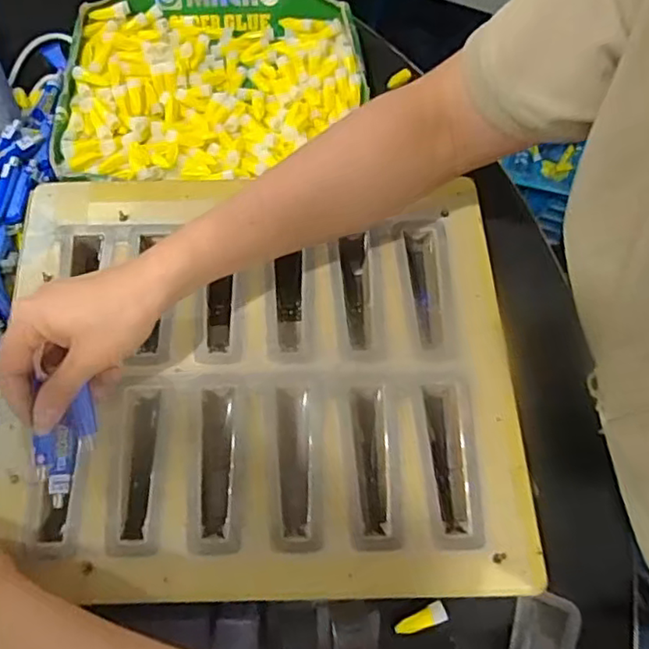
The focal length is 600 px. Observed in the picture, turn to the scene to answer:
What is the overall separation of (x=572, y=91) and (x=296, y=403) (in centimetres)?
24.3

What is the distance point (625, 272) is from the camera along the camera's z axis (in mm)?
281

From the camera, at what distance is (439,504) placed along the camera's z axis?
15.46 inches

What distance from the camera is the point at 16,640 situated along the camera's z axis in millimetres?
283

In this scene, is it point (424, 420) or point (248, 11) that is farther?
point (248, 11)

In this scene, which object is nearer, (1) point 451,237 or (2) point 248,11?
(1) point 451,237

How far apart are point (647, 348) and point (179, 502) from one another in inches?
10.60

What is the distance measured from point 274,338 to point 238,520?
121 millimetres

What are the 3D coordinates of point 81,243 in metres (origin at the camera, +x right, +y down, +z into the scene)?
(-0.181, -0.060, 0.434)

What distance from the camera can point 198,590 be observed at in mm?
360

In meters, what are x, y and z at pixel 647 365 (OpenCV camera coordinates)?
(0.137, 0.017, 0.272)

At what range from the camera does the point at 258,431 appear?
39.6 cm

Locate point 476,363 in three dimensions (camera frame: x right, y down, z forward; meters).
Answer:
(0.102, 0.026, 0.423)

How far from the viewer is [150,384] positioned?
402 millimetres

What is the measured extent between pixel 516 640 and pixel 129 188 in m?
0.409

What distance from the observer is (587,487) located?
44.3 cm

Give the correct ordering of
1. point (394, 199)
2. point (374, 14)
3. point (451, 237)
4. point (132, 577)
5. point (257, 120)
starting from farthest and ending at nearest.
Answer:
point (374, 14)
point (257, 120)
point (451, 237)
point (394, 199)
point (132, 577)

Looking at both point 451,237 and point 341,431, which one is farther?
point 451,237

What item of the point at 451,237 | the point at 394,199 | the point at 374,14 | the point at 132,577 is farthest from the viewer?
the point at 374,14

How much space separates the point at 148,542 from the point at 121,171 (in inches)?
11.07

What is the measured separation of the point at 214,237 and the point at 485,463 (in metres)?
0.226

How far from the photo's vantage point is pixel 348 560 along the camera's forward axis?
0.374 metres

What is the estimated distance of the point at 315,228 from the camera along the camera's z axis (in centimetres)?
38.4
